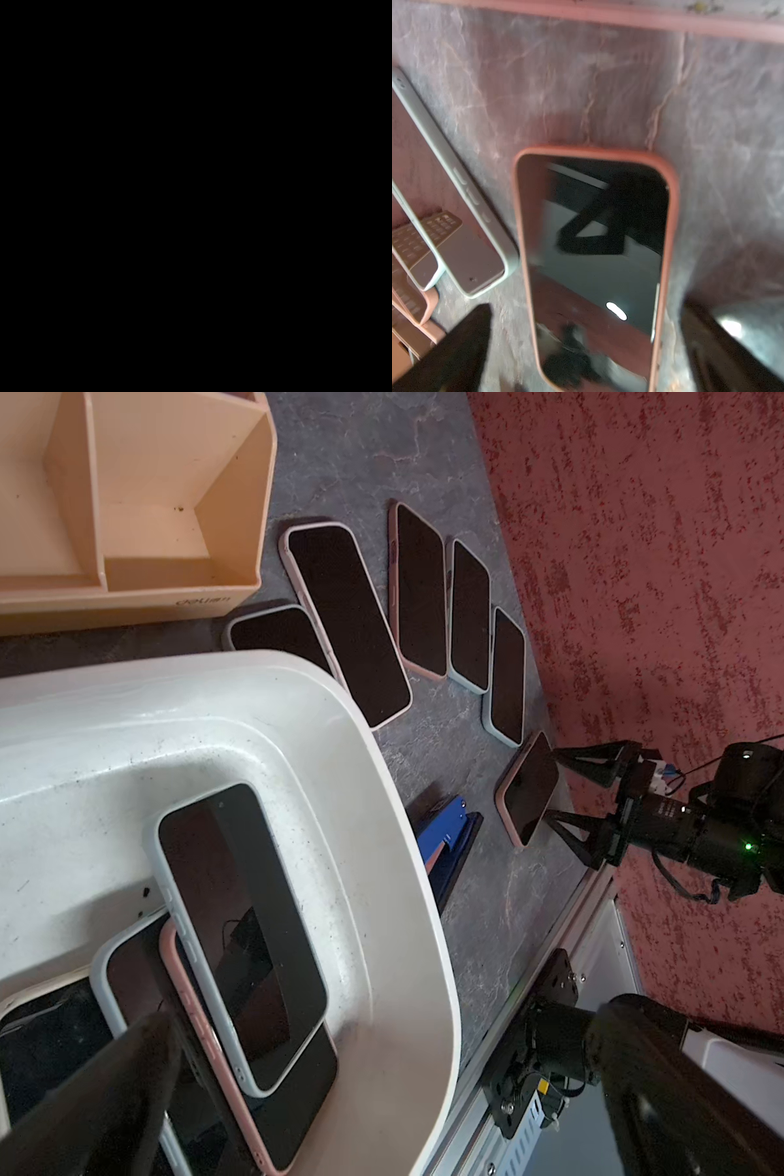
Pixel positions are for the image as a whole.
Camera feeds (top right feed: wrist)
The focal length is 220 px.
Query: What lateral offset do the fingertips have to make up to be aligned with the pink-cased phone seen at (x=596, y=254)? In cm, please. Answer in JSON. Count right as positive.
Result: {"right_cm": 0.5}
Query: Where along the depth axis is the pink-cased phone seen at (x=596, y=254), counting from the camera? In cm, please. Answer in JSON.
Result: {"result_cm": 10.3}
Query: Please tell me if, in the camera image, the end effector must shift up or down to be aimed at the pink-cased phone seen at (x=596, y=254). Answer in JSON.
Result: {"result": "up"}
